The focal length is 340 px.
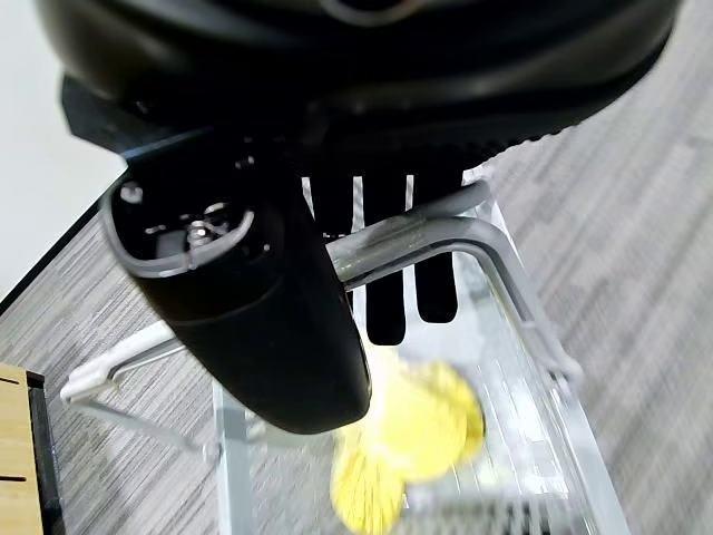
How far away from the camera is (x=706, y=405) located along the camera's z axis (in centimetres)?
47.4

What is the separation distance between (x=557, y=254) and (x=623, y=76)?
73.2cm

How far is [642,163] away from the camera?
0.692 metres

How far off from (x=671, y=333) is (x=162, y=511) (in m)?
1.123

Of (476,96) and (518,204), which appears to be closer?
(476,96)

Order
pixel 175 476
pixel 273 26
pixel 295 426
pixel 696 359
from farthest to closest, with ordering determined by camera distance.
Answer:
pixel 175 476 > pixel 696 359 > pixel 295 426 > pixel 273 26

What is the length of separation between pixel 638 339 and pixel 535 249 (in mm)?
243

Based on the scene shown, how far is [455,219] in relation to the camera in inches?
3.46

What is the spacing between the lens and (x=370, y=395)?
0.086 metres

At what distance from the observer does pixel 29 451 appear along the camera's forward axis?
1.021m

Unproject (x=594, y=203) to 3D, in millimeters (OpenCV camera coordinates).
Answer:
(496, -155, 699)

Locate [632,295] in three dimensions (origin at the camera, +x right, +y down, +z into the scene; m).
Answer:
(0.484, 0.031, 0.588)

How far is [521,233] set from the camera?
744mm

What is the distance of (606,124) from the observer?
775 mm

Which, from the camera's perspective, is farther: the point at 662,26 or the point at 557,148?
the point at 557,148

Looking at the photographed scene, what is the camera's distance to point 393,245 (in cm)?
8.6

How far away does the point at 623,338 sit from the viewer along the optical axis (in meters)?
0.564

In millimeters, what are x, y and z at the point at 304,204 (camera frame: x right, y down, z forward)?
(-9, -13, 60)

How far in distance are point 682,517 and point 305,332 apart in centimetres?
65.2

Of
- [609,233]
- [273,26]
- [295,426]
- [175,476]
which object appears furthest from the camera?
[175,476]

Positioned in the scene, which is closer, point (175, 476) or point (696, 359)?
point (696, 359)

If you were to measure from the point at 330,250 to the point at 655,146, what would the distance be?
0.915 metres

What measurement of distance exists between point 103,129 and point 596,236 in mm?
802
